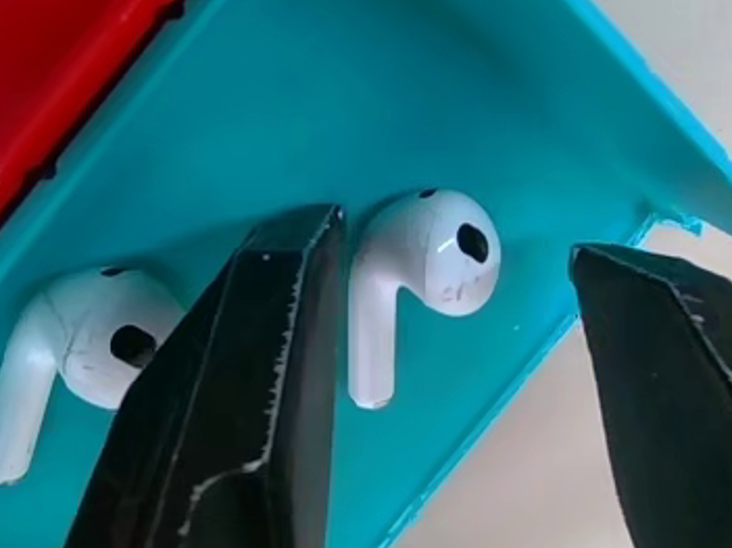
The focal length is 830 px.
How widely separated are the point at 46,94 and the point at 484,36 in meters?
0.054

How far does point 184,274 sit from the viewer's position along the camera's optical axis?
0.105m

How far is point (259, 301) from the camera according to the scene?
0.083m

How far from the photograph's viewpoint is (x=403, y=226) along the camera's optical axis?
4.11 inches

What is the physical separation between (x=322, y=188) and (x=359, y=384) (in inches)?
1.03

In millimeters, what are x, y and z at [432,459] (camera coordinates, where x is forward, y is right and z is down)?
(125, 10, 27)

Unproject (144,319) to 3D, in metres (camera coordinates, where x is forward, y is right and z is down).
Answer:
(0.096, -0.025, 0.005)

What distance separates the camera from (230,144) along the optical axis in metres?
0.100

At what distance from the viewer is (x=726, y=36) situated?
0.117 metres

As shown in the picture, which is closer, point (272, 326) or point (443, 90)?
point (272, 326)

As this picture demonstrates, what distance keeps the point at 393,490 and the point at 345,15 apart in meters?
0.069

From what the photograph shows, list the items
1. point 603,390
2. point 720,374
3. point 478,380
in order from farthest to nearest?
point 478,380 > point 603,390 > point 720,374

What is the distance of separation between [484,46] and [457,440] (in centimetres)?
5.7

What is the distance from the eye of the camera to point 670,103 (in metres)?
0.081

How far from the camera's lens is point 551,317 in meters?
0.123

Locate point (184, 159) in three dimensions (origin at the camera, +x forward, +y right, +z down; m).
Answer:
(0.098, -0.021, -0.014)

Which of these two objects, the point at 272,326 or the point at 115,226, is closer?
the point at 272,326

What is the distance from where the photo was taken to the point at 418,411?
0.400 feet

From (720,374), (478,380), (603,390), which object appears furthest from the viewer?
(478,380)

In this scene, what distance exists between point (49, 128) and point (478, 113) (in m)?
0.056

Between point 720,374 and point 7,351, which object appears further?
point 7,351

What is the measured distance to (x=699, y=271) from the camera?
8.7 cm

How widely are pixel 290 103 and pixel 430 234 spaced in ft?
0.077
